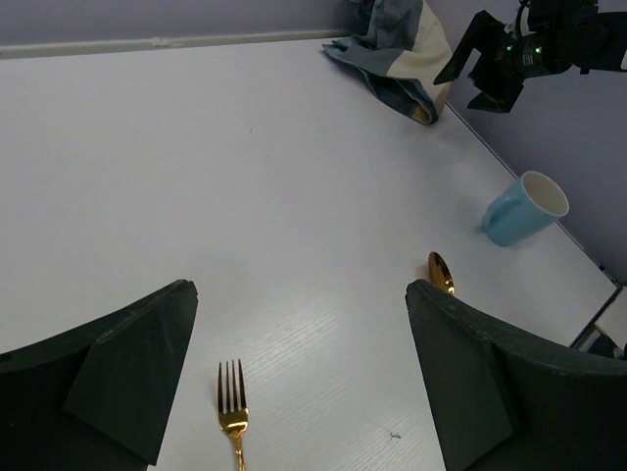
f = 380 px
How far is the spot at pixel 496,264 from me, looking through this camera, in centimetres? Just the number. 58.2
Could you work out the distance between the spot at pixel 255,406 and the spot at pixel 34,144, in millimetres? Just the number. 371
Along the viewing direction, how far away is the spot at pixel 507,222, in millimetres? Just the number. 568
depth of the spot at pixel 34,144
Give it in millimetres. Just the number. 420
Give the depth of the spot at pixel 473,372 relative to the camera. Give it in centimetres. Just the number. 8.8
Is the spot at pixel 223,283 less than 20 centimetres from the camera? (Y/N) N
